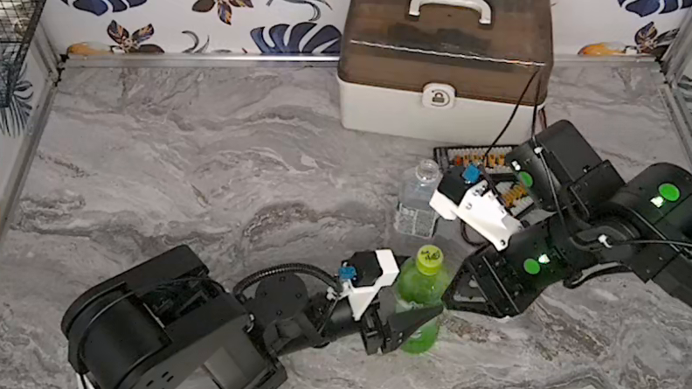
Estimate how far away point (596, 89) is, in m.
1.203
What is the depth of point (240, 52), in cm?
128.6
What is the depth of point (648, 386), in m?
0.863
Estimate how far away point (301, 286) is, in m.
0.709
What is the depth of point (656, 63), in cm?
126.6
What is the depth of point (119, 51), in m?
1.285
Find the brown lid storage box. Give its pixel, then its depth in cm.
(418, 58), 96.8 cm
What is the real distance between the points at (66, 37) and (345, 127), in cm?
56.9
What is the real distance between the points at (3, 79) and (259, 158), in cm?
44.2
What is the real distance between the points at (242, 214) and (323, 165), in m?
0.160
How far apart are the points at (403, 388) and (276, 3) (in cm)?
69.0
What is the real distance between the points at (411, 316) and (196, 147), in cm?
51.6
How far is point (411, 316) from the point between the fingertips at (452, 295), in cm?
7.5
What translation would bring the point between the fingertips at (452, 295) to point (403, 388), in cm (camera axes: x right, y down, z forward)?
-3.5, 16.1, 15.7
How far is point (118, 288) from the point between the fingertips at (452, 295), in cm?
35.3
